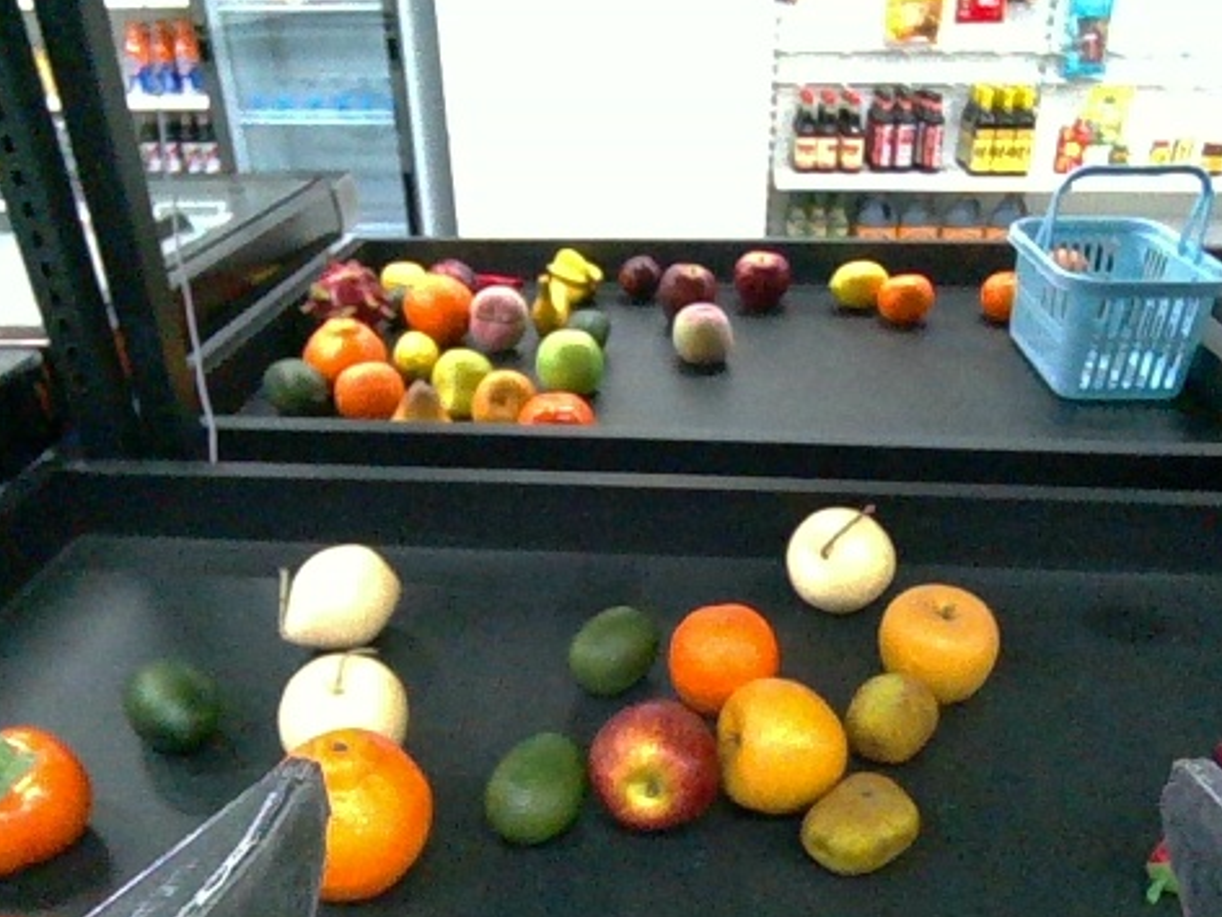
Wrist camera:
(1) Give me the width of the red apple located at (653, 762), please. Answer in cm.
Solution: About 8.1 cm.
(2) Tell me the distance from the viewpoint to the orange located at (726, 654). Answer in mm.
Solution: About 726 mm.
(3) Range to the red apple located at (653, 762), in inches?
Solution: About 24.8 in.
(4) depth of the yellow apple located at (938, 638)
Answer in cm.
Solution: About 75.2 cm.
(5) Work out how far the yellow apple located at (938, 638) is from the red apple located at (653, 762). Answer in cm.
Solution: About 25.0 cm.
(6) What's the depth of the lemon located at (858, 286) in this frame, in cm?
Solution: About 156.3 cm.
